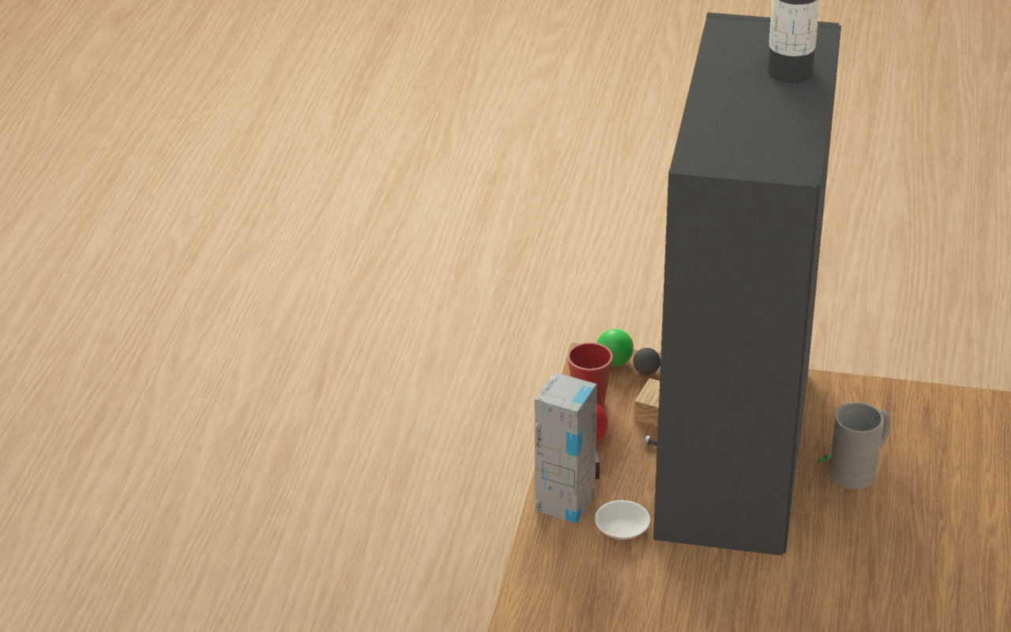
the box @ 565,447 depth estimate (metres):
2.9
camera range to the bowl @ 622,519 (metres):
2.9
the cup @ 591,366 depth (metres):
3.1
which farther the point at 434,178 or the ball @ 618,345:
point at 434,178
